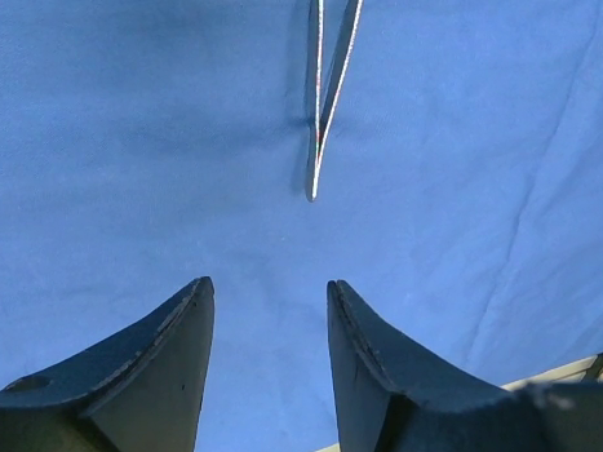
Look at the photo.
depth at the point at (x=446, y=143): 26.3cm
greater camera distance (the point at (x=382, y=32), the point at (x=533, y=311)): the point at (x=533, y=311)
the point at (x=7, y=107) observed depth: 17.8cm
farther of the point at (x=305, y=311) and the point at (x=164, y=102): the point at (x=305, y=311)
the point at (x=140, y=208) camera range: 22.2cm
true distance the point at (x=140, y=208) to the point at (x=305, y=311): 12.6cm
